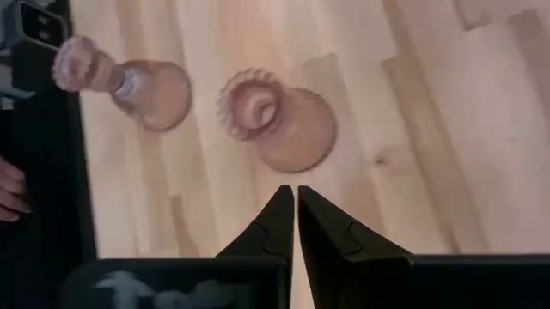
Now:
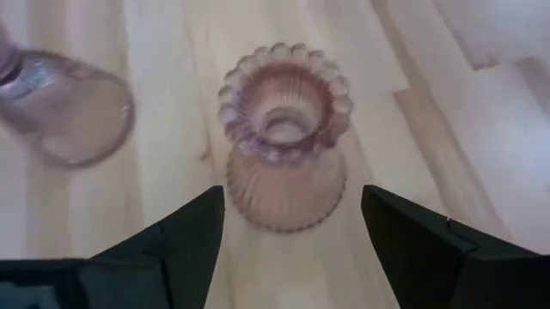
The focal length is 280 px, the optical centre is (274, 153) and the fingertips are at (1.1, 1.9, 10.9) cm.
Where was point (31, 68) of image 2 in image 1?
[129, 75]
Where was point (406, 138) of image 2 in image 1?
[389, 101]
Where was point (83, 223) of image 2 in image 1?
[172, 168]
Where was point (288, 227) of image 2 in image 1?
[299, 169]
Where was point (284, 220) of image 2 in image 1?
[295, 162]
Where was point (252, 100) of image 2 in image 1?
[239, 105]
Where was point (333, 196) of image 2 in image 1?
[324, 143]
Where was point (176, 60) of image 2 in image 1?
[215, 44]
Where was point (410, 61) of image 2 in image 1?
[403, 32]
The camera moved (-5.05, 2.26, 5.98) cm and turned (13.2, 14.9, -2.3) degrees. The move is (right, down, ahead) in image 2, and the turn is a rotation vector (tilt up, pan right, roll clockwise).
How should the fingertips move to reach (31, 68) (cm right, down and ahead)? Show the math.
In image 1: (129, 75)
Lens distortion: small
Corrected for the turn = (129, 75) rotated by (-13.2, -14.9, 2.3) degrees = (32, 125)
Parallax in y = 125 − 68 = 57 px
Pixels from centre = 125 − 153 = -28 px
Depth = (focal length × move down − pixels from centre × move ahead) ÷ parallax = (280 × 2.26 − (-28) × 5.98) ÷ 57 = (632.8 − (-167.44)) ÷ 57 = 800.24 ÷ 57 = 14.0 cm
Right of the camera ≈ -12.3 cm
Down from the camera ≈ -4.3 cm
From the fingertips = (right, down, depth) − fingertips = (-12.3, -4.3, 14.0) − (1.1, 1.9, 10.9) = (-13.4, -6.2, 3.1) cm
If I closed now, would that point be between the fingertips? no
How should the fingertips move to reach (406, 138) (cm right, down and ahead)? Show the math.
In image 1: (389, 101)
Lens distortion: small
Corrected for the turn = (389, 101) rotated by (-13.2, -14.9, 2.3) degrees = (310, 171)
Parallax in x = 310 − 406 = -96 px
Pixels from centre = 310 − 274 = 36 px
Depth = (focal length × move right − pixels from centre × move ahead) ÷ parallax = (280 × (-5.05) − 36 × 5.98) ÷ (-96) = (-1414 − 215.28) ÷ (-96) = -1629.28 ÷ (-96) = 17.0 cm
Right of the camera = (x − centre x) × depth ÷ focal length = (406 − 274) × 17.0 ÷ 280 = 8.0 cm
Down from the camera = (y − centre y) × depth ÷ focal length = (138 − 153) × 17.0 ÷ 280 = -0.9 cm
From the fingertips = (right, down, depth) − fingertips = (8.0, -0.9, 17.0) − (1.1, 1.9, 10.9) = (6.9, -2.8, 6.1) cm
If I closed now, would that point be between the fingertips? no
